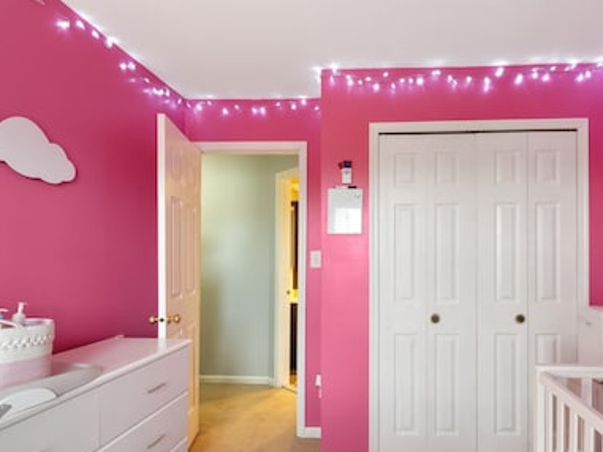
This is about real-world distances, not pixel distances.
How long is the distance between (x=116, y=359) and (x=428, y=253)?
163 centimetres

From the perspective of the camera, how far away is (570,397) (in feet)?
3.38

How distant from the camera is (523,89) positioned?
2159 mm

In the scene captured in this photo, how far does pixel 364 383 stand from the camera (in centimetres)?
228

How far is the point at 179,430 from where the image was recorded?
1989mm

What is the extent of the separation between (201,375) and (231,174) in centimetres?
198

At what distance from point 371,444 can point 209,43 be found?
241 cm

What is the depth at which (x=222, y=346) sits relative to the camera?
3982 millimetres

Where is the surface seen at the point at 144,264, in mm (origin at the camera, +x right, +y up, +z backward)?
(-891, -239, -2543)

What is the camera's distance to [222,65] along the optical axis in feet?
8.06

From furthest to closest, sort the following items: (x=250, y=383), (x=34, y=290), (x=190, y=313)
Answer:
(x=250, y=383) → (x=190, y=313) → (x=34, y=290)

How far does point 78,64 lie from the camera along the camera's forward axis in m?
2.08

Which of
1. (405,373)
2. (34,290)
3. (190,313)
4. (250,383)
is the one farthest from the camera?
(250,383)

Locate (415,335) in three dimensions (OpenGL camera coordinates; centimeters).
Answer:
(70, -66, -224)

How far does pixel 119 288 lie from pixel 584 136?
8.98ft

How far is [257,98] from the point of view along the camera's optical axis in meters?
2.93

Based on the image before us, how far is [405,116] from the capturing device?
7.59ft

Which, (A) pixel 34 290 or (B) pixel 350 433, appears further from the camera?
(B) pixel 350 433

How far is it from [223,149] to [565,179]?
2.27m

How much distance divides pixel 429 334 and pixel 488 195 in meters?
0.90

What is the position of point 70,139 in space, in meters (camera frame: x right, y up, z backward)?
(-1.00, 0.38, -2.02)

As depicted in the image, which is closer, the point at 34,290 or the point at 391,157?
the point at 34,290

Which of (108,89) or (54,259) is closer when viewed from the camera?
(54,259)
